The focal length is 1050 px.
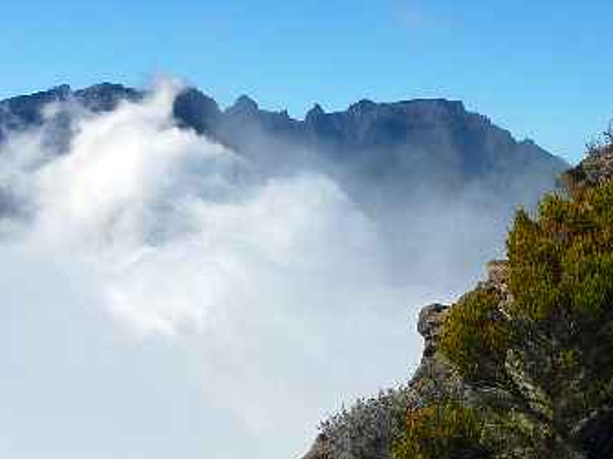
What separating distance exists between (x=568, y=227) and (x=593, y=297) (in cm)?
256

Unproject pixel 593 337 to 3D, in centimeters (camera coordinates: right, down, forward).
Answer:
(398, 148, 1427)

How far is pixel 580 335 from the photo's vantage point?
14276 mm

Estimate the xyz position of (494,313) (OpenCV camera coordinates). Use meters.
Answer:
(2.74, 1.20, 14.91)

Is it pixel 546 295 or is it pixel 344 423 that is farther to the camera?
pixel 344 423

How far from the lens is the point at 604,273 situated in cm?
1423

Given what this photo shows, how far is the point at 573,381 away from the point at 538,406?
1.63m

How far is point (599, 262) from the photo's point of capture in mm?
14321

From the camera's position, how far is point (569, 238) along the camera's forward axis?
15.8 m

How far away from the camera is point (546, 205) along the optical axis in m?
17.3

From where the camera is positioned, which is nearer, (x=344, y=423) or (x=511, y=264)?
(x=511, y=264)

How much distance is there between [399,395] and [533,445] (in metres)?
3.59

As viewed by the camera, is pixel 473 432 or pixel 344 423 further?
pixel 344 423

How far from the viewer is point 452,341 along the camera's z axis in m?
14.7

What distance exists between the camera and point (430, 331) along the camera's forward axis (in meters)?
21.5

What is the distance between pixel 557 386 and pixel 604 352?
86 centimetres

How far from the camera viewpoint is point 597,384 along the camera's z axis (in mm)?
14385

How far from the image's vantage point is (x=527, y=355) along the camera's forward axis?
14680 millimetres

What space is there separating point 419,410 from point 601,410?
2.63 metres

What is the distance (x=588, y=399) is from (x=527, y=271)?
1.96 meters

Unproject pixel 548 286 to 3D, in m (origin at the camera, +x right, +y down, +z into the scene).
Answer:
(3.33, 0.77, 14.18)
